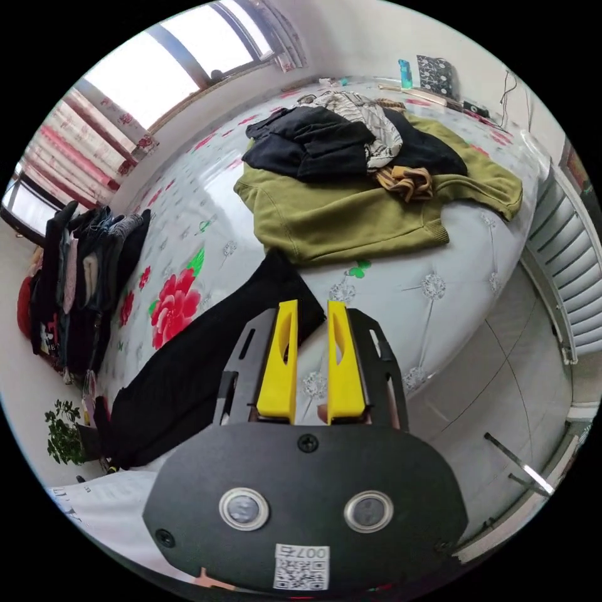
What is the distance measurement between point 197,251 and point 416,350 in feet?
1.43

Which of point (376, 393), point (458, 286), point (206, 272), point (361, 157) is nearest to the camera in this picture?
point (376, 393)

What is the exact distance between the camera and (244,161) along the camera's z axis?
1.239 feet

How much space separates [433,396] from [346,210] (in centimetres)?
27.3

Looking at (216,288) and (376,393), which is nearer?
(376,393)

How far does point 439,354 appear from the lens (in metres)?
0.16

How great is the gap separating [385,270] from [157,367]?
0.44 metres

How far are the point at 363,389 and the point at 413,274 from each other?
0.18 m

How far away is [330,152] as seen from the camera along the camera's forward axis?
0.781 feet

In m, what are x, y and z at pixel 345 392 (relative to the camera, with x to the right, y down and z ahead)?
(0.017, 0.034, 0.064)

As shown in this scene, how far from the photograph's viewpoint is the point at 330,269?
9.06 inches

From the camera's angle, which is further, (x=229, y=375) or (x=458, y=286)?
(x=458, y=286)

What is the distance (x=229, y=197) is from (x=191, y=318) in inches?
11.99

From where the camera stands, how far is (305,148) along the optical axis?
25.6cm

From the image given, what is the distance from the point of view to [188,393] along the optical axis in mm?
240

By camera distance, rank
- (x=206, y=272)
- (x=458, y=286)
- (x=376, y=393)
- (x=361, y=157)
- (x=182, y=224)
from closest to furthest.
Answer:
(x=376, y=393)
(x=458, y=286)
(x=361, y=157)
(x=206, y=272)
(x=182, y=224)

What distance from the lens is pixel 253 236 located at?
0.955 feet

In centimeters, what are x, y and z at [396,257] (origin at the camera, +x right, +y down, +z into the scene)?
(12.1, -6.3, 20.4)

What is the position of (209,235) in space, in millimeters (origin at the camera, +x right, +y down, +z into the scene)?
(-207, -158, 342)

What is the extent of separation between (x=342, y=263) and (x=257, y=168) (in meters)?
0.33

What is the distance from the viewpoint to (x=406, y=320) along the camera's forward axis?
0.18m

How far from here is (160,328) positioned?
320 millimetres
